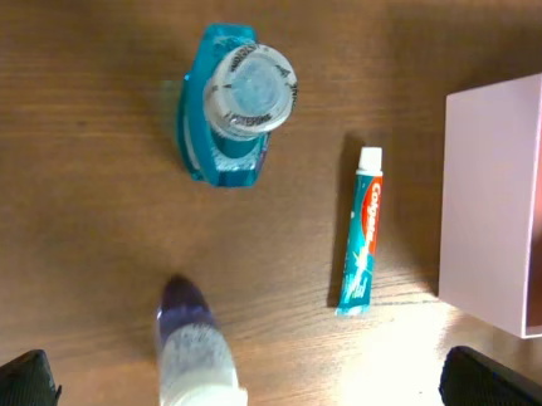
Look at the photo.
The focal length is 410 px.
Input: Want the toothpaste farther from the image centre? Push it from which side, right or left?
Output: left
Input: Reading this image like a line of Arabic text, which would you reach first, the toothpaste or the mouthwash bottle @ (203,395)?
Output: the toothpaste
